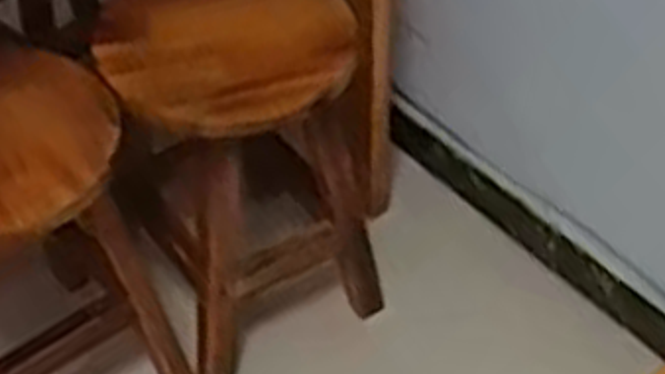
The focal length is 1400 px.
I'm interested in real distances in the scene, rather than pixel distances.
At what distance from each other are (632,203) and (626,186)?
24 mm

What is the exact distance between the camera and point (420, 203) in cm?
188.9

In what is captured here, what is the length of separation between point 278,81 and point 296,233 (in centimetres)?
24.0

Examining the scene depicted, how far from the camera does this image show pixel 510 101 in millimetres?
1843

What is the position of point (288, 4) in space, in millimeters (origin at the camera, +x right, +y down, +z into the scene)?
(-47, -193, 1492)

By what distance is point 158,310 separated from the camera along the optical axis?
1607 mm

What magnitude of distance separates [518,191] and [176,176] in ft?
1.49

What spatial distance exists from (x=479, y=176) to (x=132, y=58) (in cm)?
57.2

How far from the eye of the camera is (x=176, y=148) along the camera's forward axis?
5.703 ft

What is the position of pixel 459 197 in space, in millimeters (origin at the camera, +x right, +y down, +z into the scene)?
(171, 15, 1876)

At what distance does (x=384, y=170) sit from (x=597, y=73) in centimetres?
31.8

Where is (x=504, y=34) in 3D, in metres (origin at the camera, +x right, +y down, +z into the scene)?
(0.223, -0.198, 1.807)

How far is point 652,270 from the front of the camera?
1743 millimetres

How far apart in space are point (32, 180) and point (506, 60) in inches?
27.02

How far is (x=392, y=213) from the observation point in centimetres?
187.3

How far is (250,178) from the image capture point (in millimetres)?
1661

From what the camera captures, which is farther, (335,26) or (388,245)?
(388,245)

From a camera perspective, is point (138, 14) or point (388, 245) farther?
point (388, 245)

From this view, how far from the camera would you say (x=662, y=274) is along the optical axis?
173.3 centimetres

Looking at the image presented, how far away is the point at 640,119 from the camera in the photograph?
1.74 metres
